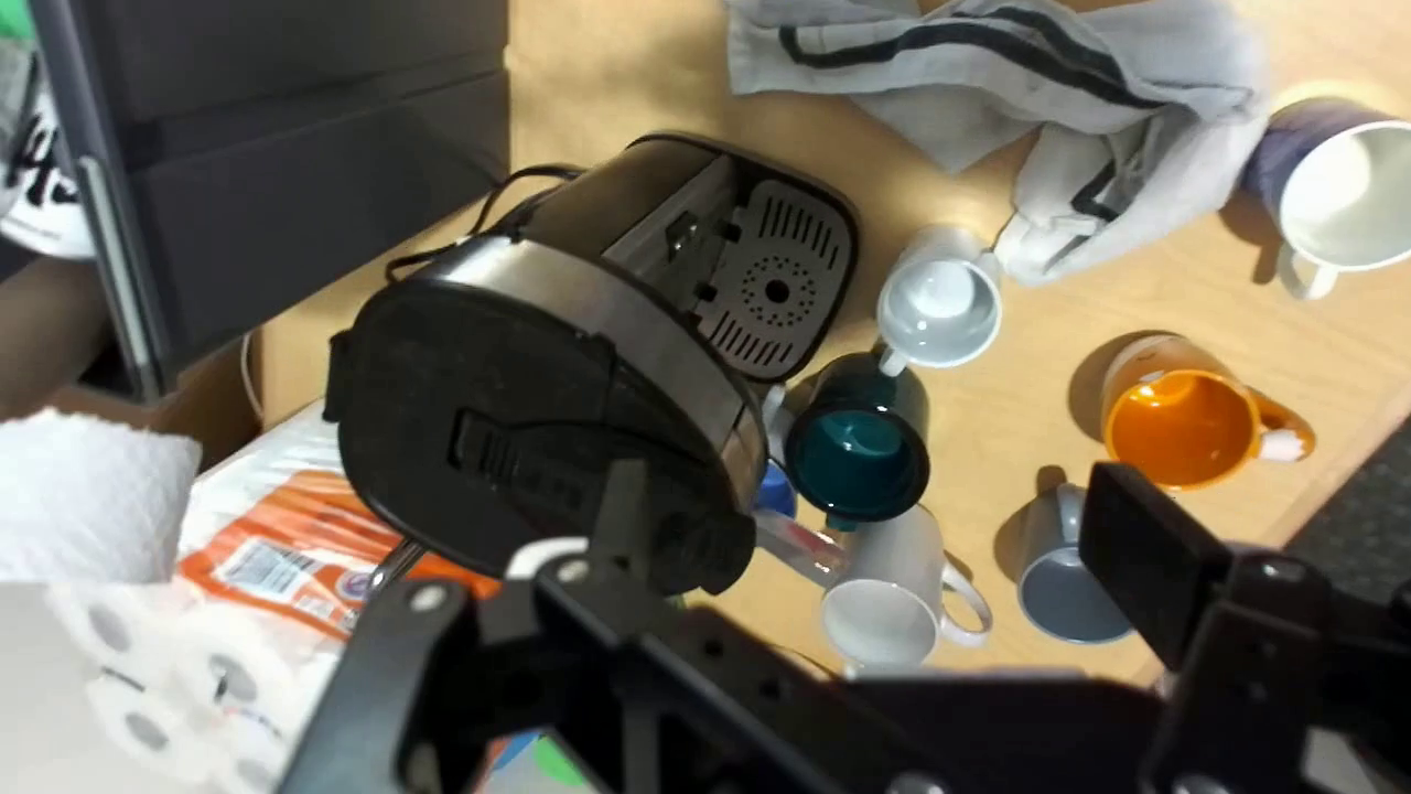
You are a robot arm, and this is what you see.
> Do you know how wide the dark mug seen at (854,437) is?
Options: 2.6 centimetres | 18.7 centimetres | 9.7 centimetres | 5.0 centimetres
9.7 centimetres
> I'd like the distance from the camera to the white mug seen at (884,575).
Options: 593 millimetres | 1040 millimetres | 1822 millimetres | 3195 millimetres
593 millimetres
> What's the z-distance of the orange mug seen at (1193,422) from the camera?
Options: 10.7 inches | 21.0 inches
21.0 inches
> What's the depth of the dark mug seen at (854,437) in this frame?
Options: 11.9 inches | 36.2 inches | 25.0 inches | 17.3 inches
25.0 inches
